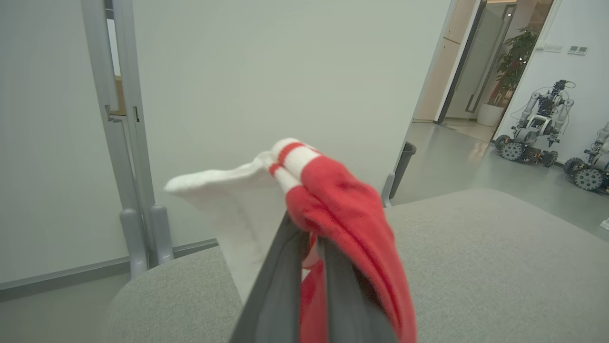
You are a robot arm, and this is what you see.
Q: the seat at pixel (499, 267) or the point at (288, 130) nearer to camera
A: the seat at pixel (499, 267)
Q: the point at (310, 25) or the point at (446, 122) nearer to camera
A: the point at (310, 25)
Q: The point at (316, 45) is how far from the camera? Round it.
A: approximately 65 centimetres
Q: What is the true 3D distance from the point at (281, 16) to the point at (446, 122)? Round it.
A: approximately 434 centimetres
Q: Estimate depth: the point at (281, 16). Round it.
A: approximately 57 centimetres
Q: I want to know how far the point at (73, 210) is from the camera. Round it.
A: approximately 53 centimetres
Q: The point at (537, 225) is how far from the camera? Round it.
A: approximately 61 centimetres
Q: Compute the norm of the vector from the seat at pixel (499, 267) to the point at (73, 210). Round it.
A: approximately 92 centimetres
